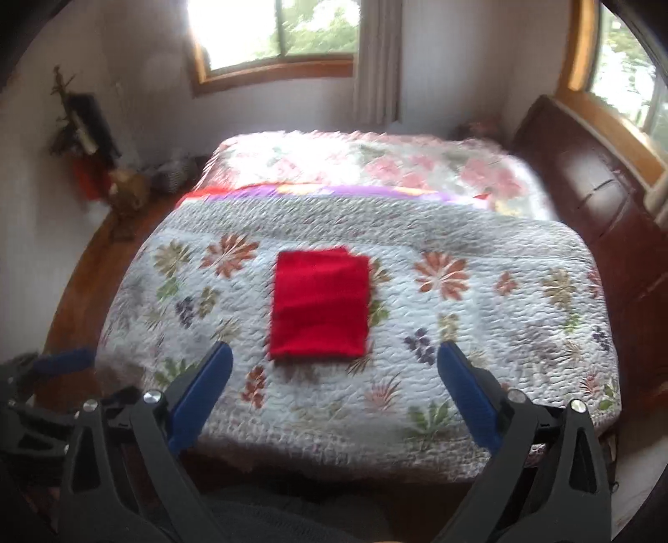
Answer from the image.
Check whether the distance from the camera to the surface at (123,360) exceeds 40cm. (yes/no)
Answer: yes
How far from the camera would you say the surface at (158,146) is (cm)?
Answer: about 194.2cm
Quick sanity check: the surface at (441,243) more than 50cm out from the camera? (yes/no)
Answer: yes
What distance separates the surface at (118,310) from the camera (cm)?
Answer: about 60.9cm
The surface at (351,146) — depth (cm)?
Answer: about 137.4cm
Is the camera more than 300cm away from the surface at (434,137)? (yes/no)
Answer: no
